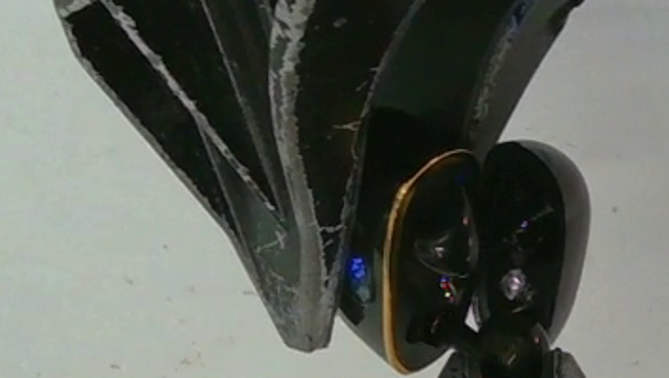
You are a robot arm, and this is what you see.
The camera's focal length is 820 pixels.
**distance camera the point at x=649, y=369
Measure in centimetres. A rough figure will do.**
The camera is 50 cm from the point at x=649, y=369.

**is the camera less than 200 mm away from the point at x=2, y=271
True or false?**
False.

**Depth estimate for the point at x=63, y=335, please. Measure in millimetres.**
I'd estimate 347 mm.

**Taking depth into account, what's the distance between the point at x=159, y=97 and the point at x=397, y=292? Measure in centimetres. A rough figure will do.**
Estimated: 5 cm.

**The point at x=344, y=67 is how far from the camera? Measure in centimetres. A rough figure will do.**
About 12 cm.

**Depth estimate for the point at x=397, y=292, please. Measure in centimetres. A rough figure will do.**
Looks like 15 cm.

